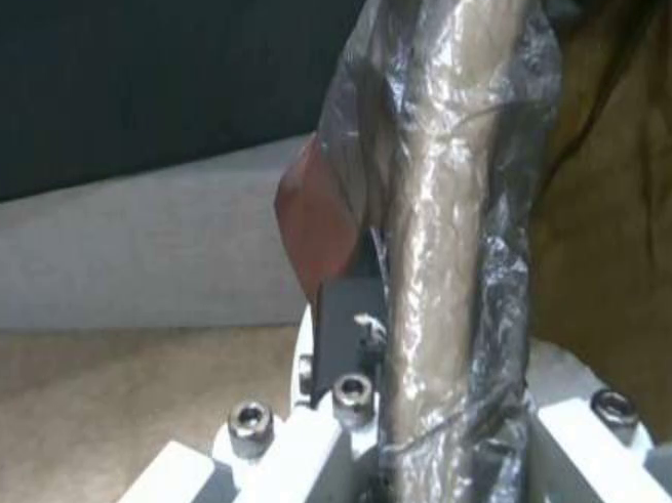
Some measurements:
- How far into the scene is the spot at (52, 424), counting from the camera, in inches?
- 18.8 in
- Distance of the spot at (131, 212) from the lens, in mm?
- 396 mm
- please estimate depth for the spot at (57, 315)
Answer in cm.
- 45.9 cm
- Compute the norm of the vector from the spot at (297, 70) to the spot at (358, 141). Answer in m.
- 0.249 m
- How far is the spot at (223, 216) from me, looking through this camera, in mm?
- 417 mm
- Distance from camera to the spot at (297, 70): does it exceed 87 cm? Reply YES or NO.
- NO
